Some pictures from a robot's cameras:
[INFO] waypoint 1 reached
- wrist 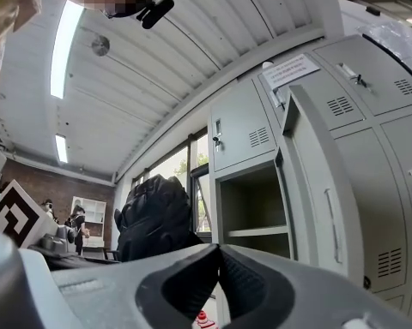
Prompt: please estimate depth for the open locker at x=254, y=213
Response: 746 millimeters.

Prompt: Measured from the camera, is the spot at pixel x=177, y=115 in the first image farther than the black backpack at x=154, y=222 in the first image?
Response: Yep.

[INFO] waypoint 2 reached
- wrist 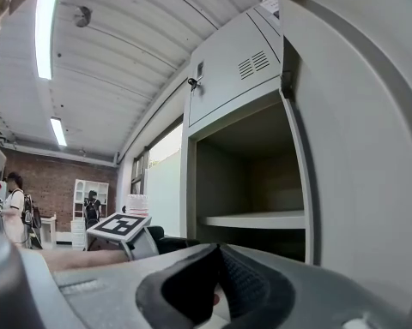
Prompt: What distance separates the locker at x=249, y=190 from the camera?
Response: 586 millimeters.

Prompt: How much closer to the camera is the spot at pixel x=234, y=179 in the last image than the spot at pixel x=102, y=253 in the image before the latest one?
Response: 1407 millimeters.

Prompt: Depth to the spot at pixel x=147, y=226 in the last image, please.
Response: 143 millimeters.

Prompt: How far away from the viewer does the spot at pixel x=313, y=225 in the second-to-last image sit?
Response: 160 millimeters.

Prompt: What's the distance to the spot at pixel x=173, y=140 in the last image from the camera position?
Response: 2420 millimeters.

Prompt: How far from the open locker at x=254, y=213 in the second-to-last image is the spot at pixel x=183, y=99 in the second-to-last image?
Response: 1870 millimeters.

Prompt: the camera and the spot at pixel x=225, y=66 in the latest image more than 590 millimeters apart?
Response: Nope.

